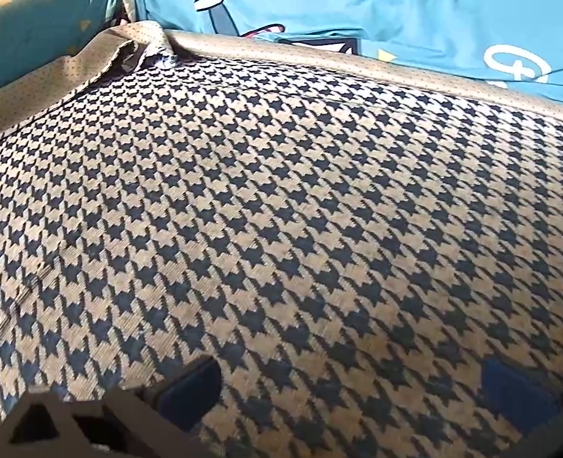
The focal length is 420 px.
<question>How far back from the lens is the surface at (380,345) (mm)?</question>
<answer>191 millimetres</answer>
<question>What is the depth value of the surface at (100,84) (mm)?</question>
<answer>479 millimetres</answer>
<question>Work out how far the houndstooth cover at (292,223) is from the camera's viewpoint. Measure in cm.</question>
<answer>26.6 centimetres</answer>
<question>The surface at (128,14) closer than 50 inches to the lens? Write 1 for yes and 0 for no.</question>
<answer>1</answer>
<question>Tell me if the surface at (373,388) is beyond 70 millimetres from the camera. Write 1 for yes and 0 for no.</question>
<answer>1</answer>
